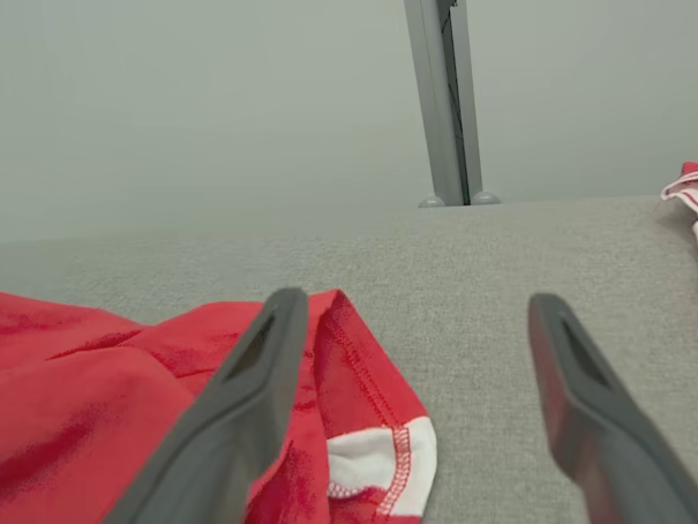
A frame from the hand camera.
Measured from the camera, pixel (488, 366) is 248 mm away.
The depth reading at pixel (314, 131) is 725 mm.
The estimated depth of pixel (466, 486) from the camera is 200 mm.
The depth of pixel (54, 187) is 900 mm.
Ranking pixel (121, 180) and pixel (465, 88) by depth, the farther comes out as pixel (121, 180).
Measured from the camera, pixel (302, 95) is 705 mm away.
